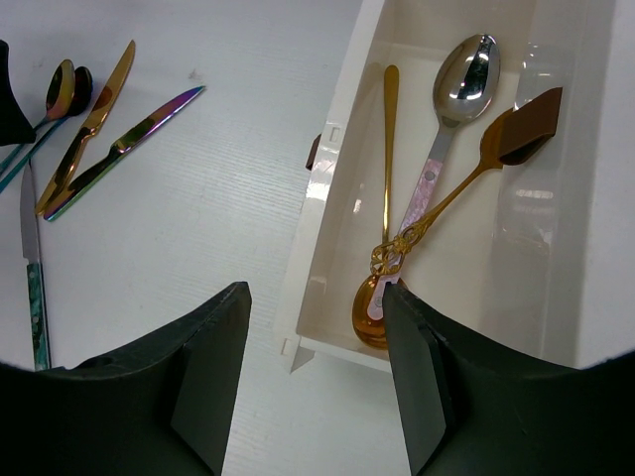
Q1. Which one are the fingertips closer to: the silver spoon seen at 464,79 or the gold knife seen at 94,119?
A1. The silver spoon

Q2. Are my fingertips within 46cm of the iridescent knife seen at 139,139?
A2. Yes

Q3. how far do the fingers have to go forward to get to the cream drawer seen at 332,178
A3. 9.0cm

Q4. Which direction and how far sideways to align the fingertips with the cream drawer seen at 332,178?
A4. Right 1.0cm

